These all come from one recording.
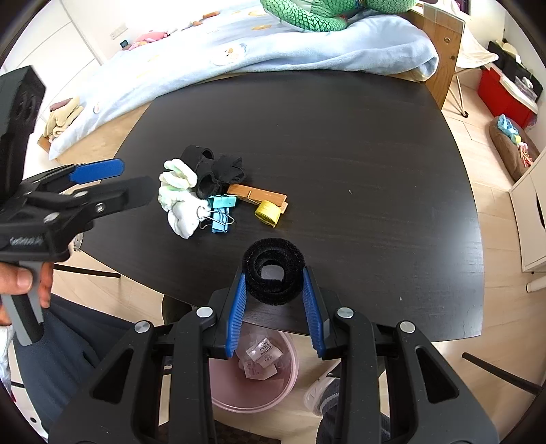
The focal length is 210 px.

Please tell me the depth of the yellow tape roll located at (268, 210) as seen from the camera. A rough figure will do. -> 167mm
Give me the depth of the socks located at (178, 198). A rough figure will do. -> 176mm
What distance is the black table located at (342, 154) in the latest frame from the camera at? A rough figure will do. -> 208mm
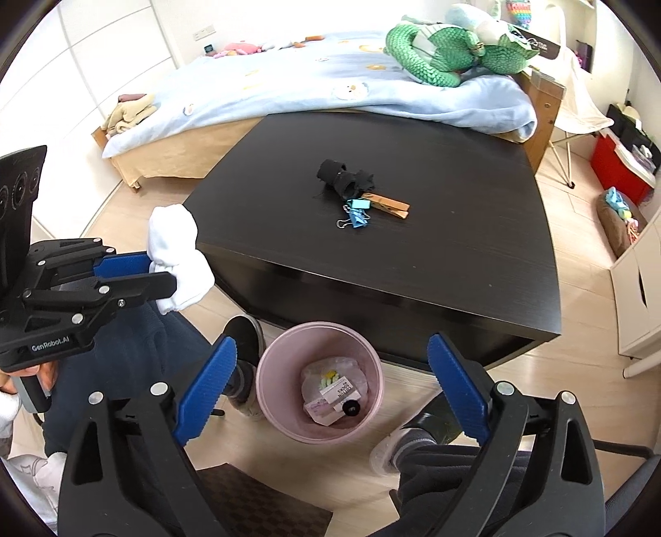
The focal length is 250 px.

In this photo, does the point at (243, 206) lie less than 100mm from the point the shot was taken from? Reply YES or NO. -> NO
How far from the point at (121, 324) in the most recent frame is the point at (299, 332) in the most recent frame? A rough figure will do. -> 294mm
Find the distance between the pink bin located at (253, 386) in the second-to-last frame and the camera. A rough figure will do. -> 361mm
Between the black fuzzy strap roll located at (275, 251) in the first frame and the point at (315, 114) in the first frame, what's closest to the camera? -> The black fuzzy strap roll located at (275, 251) in the first frame
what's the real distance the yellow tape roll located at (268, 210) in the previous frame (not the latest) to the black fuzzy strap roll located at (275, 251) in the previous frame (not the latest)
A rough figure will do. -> 55mm
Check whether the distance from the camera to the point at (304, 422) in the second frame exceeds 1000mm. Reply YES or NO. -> NO
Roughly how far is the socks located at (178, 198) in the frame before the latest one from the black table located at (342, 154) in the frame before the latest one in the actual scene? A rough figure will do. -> 170mm
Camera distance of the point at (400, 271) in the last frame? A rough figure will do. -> 262mm
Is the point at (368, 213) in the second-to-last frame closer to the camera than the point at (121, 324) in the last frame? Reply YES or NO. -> YES
